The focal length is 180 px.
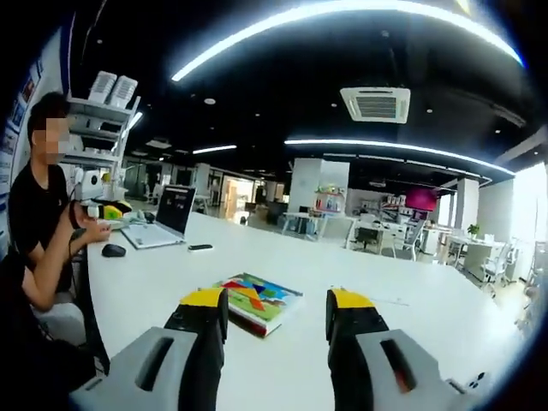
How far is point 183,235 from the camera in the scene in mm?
753

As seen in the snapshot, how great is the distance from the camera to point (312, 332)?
11.90 inches

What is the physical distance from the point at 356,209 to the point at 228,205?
12.650 feet

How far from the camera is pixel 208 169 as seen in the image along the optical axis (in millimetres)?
5023

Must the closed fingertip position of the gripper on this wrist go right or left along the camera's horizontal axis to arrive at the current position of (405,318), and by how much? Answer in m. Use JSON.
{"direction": "right", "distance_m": 0.325}

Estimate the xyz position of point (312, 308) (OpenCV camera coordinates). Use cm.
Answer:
(9.3, 25.9, 40.1)

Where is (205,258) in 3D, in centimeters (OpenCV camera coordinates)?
(-27.6, 20.0, 64.3)

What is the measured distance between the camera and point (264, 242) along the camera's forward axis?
1035mm

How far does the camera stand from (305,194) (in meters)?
5.093

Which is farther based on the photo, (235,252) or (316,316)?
(235,252)

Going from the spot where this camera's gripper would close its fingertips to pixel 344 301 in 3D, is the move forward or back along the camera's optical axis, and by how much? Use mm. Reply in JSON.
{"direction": "back", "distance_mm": 39}

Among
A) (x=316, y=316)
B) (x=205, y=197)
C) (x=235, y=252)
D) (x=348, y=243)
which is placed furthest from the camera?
(x=205, y=197)

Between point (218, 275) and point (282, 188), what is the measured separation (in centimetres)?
490.5

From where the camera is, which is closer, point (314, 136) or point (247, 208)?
point (314, 136)

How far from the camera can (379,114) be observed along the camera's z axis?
6.885 feet

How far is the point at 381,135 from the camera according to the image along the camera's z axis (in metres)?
3.033

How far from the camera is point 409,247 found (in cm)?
191.1

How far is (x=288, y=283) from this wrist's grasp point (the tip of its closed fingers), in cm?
45.0

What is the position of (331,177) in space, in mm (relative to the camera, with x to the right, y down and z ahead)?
(1378, -719, 4314)

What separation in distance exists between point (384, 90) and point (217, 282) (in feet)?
7.953

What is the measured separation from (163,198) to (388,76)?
262.0 cm

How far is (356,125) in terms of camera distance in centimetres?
295.3

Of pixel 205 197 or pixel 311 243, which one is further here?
pixel 205 197

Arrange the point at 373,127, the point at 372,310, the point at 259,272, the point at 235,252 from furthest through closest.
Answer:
the point at 373,127, the point at 235,252, the point at 259,272, the point at 372,310

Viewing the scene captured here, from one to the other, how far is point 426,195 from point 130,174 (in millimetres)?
7737

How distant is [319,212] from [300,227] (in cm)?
105.9

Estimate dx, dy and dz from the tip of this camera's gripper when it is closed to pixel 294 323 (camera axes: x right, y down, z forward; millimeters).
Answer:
(29, 200, 207)
